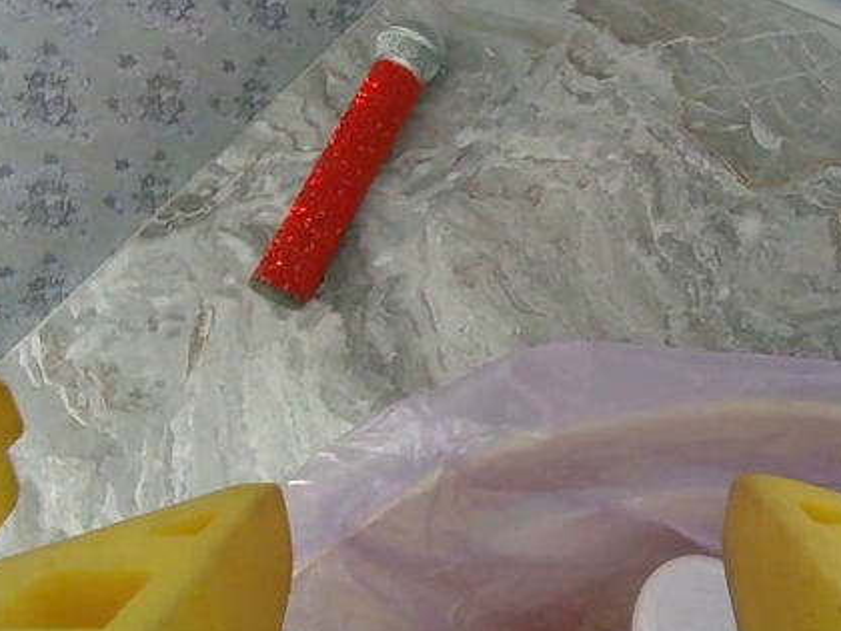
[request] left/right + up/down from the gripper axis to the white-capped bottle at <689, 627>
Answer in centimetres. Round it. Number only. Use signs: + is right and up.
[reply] [4, -9]
